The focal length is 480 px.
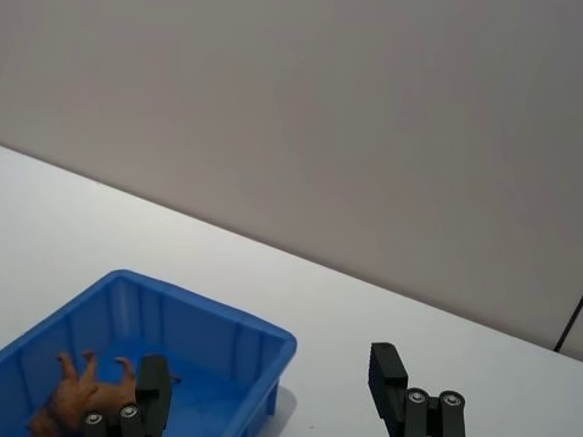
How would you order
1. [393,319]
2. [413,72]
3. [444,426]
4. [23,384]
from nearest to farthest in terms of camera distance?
[444,426] < [23,384] < [413,72] < [393,319]

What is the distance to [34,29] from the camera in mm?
666

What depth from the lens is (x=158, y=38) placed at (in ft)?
1.890

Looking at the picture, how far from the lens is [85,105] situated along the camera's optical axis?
675 millimetres

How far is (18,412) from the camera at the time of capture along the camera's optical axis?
1.074ft

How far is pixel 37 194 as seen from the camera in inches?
26.23

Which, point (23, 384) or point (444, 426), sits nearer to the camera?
point (444, 426)

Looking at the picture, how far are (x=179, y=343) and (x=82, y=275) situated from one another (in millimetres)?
176

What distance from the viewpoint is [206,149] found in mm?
607

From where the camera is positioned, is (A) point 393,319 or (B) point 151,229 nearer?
(A) point 393,319

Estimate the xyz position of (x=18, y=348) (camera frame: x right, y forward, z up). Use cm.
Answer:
(-19.2, 31.9, -9.2)

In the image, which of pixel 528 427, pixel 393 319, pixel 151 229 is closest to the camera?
pixel 528 427

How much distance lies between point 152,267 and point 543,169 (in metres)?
0.408

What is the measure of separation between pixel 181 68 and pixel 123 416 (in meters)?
0.506

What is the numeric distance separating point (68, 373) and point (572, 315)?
45.8 centimetres

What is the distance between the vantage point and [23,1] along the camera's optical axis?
2.150 ft

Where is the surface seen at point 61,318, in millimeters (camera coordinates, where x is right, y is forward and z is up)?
(-176, 351, -76)

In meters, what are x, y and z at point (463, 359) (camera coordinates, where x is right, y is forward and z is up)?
(0.164, 0.464, -0.136)

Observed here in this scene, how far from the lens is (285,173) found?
56.6cm

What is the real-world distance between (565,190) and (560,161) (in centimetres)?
2.7

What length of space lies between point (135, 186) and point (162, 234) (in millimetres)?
125

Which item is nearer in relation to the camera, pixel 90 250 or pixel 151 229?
pixel 90 250

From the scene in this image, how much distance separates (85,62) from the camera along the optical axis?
0.645 meters
